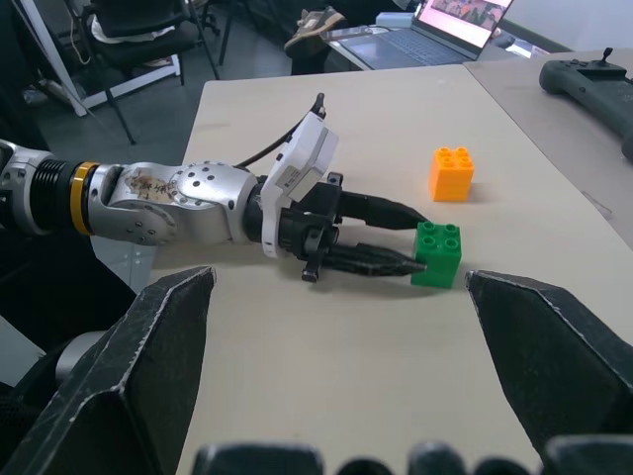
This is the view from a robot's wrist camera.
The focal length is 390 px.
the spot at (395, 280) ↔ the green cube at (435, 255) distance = 0.04 meters.
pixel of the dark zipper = Not in this picture.
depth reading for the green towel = Green towel not found.
